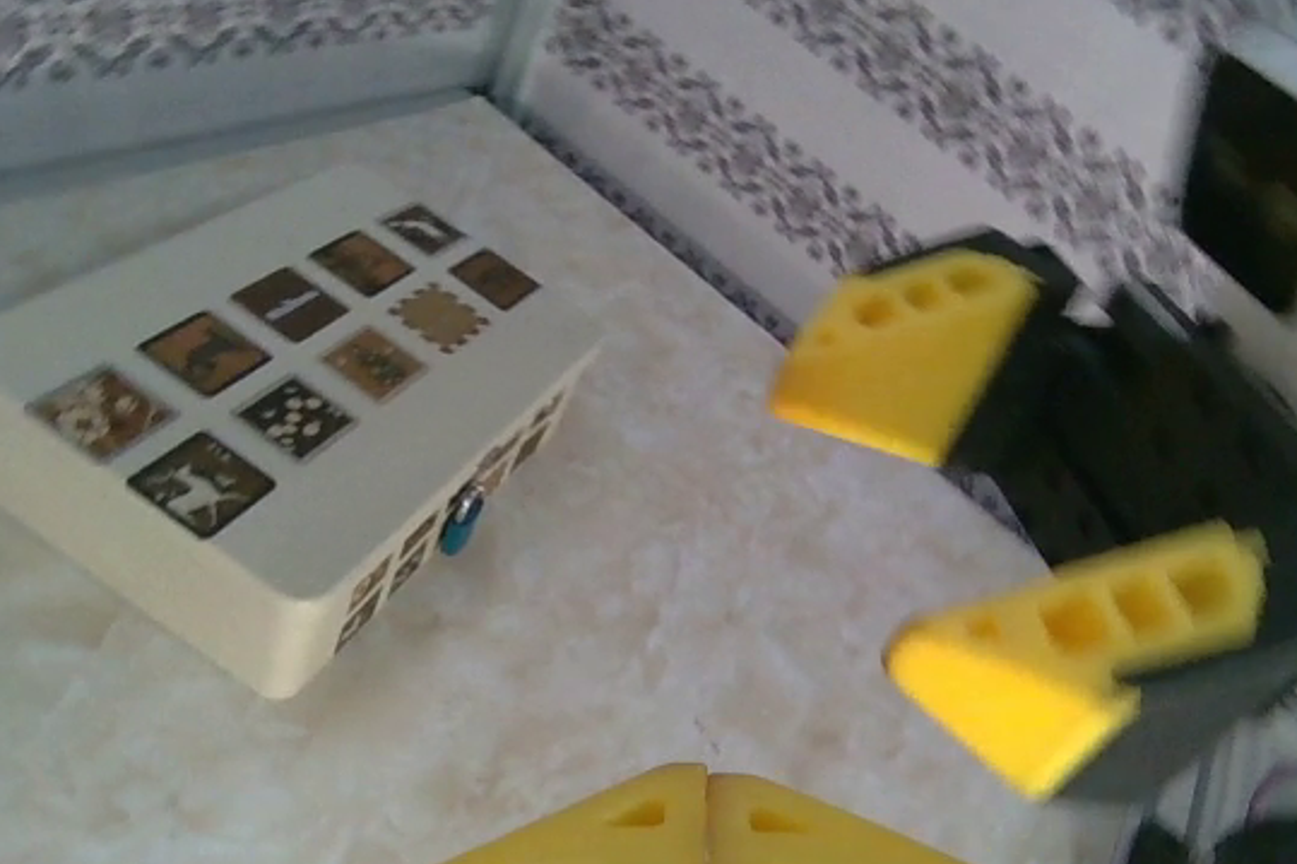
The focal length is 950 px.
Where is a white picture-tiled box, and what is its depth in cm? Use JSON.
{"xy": [249, 417], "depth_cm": 39.2}
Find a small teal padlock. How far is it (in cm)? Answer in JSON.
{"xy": [463, 521], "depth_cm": 46.9}
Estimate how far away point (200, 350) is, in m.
0.403
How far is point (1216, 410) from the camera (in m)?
0.193
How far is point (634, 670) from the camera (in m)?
0.495
